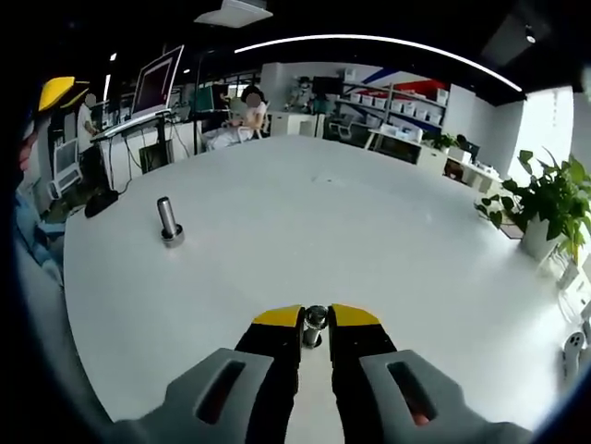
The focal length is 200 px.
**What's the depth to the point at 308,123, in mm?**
3201

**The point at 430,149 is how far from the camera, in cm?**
201.2

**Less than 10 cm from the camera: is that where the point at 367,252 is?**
no

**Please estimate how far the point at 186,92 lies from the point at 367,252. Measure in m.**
5.344

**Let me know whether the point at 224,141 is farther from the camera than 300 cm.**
no

